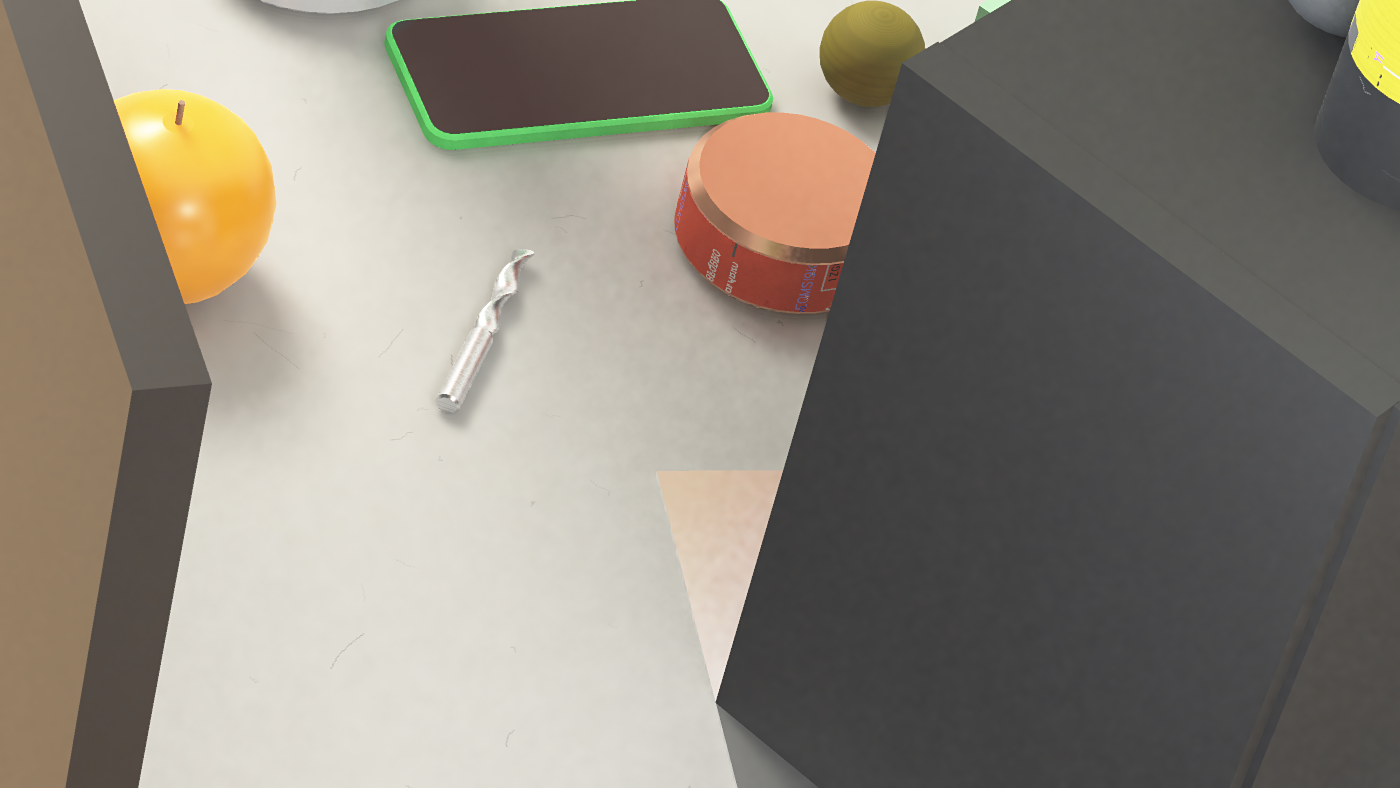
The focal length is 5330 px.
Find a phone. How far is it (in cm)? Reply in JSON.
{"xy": [575, 71], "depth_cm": 212.1}
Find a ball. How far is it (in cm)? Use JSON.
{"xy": [868, 51], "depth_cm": 212.2}
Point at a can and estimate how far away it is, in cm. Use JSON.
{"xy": [773, 208], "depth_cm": 204.5}
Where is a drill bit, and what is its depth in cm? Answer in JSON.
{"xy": [481, 336], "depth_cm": 200.1}
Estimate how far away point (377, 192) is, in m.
2.061
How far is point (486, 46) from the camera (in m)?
2.122
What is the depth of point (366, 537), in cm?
192.9
